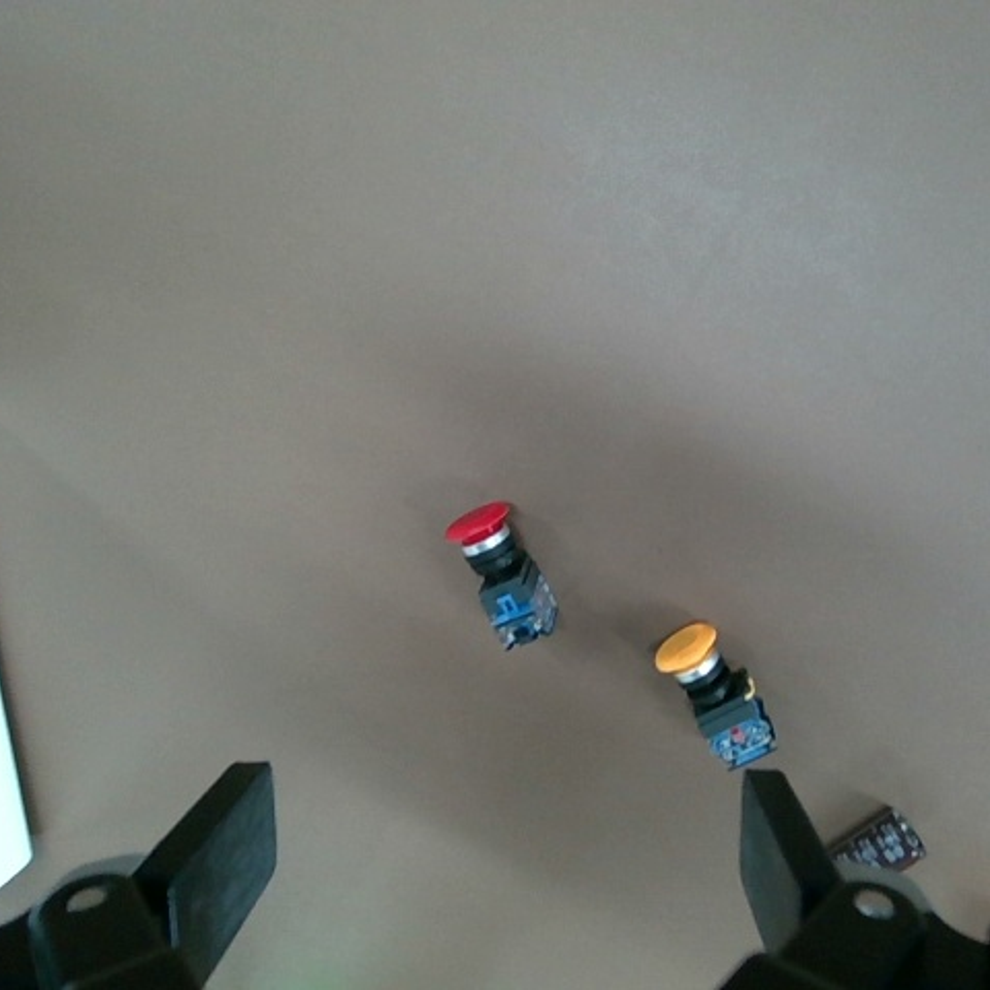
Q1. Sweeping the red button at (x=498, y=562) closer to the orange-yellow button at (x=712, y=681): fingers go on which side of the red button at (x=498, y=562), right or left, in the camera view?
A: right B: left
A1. B: left

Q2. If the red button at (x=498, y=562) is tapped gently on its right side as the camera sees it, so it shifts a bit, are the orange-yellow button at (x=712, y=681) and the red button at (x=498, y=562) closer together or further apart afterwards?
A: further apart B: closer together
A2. A: further apart

